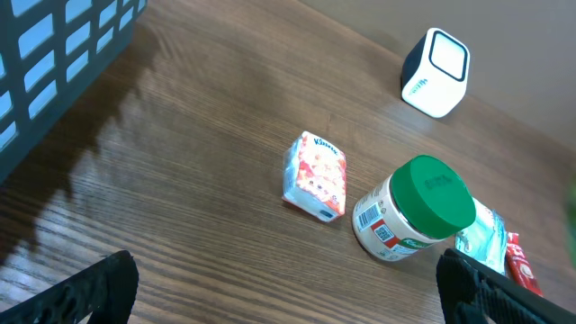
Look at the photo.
- range to the basket at (65, 37) from gripper tips: 18 cm
